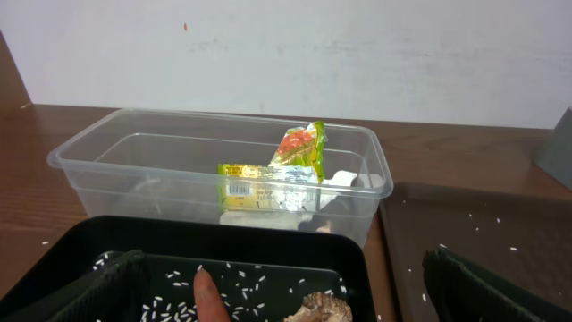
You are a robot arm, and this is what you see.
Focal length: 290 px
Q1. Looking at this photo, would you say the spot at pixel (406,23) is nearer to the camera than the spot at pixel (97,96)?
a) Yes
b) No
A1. a

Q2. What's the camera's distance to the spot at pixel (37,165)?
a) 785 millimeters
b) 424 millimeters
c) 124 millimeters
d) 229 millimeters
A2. b

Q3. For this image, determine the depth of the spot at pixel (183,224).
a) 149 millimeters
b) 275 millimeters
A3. b

